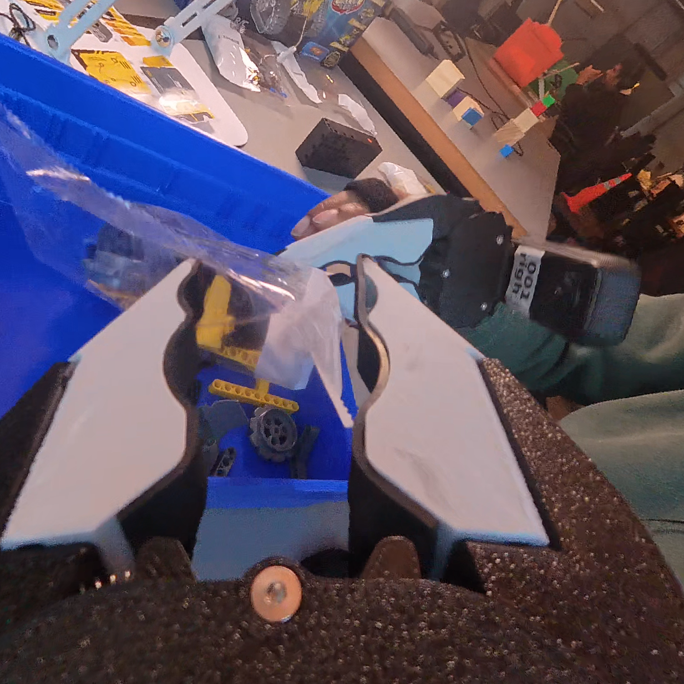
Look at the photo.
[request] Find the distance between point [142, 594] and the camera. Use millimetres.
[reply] The depth is 52 mm.
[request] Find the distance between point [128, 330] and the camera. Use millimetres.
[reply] The depth is 96 mm.
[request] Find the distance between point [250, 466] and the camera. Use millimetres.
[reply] The depth is 297 mm.
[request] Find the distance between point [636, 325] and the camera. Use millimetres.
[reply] The depth is 493 mm.
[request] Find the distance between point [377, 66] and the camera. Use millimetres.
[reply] The depth is 788 mm.
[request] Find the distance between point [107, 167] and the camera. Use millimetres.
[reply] The depth is 258 mm.
